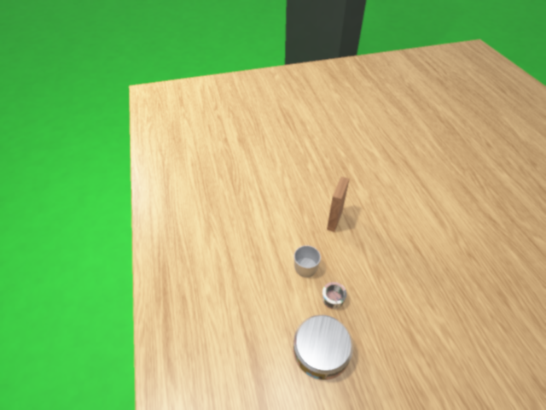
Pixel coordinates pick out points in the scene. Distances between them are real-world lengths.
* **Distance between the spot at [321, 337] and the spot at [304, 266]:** 0.118 metres
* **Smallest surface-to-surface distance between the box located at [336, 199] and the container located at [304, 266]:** 0.073 metres
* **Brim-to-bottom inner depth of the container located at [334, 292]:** 0.021 metres
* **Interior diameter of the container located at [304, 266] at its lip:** 0.042 metres
